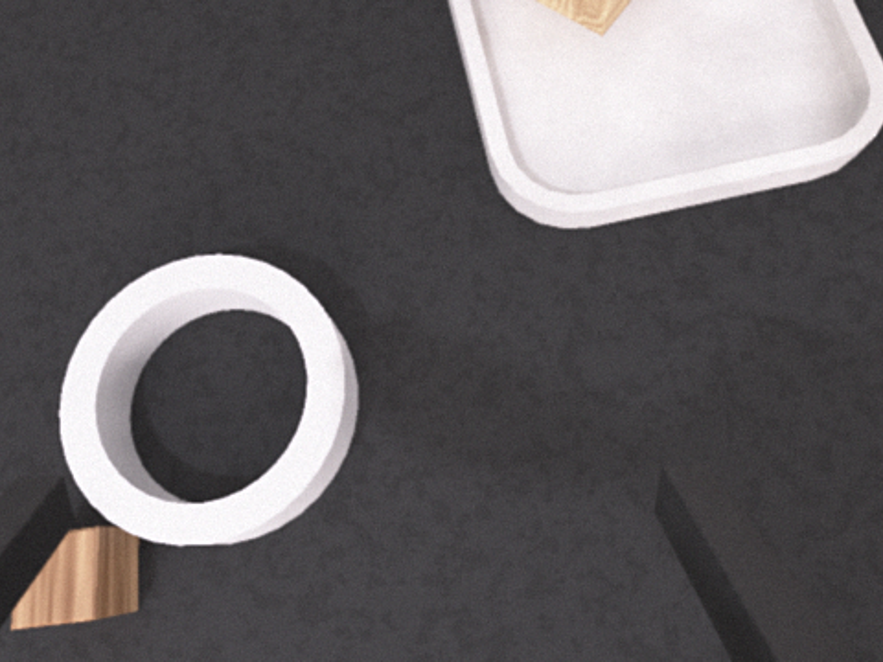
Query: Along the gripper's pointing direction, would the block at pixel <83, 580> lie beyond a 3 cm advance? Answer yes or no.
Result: yes
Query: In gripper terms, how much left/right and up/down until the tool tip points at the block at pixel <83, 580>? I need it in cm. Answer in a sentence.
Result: Move 9.5 cm left and 8.1 cm down to align with the block at pixel <83, 580>.
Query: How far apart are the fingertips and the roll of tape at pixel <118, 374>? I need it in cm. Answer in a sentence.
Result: It measures 16.3 cm.
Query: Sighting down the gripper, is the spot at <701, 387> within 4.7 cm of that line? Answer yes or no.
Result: no
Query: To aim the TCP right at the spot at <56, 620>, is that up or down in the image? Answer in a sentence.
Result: The gripper should go down.
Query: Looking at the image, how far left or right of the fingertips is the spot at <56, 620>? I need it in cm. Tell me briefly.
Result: Should be 10.3 cm left.
